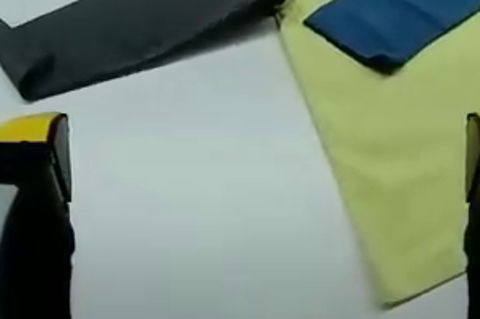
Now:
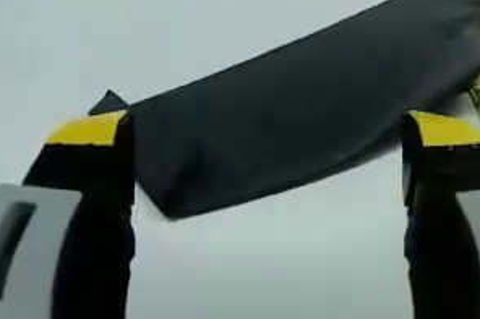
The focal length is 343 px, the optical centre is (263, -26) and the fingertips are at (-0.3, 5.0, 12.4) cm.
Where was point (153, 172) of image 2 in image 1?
[15, 68]
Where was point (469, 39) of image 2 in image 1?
out of view
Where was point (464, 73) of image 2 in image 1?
[265, 0]
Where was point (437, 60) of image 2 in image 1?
out of view
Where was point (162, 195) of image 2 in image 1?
[19, 82]
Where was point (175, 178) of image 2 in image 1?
[28, 72]
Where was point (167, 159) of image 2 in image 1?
[27, 60]
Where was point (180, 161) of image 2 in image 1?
[35, 60]
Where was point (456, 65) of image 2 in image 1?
out of view
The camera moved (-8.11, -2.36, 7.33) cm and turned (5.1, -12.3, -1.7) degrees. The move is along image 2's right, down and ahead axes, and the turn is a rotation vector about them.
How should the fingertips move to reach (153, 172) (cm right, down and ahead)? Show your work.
In image 1: (15, 68)
Lens distortion: too large to triangulate
Estimated depth ≈ 16.3 cm
Right of the camera ≈ -6.2 cm
Down from the camera ≈ 11.2 cm
Offset = (right, down, depth) - fingertips = (-6.2, 11.2, 16.3) - (-0.3, 5.0, 12.4) = (-5.9, 6.2, 3.9) cm
Would the fingertips close on that exact spot? no
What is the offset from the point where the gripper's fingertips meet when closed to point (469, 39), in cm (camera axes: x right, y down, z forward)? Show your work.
In image 1: out of view, so can't triangulate
Estimated depth ≈ 24.7 cm
Right of the camera ≈ 17.3 cm
Down from the camera ≈ 5.5 cm
Offset = (right, down, depth) - fingertips = (17.3, 5.5, 24.7) - (-0.3, 5.0, 12.4) = (17.6, 0.5, 12.3) cm
Would the fingertips close on that exact spot? no
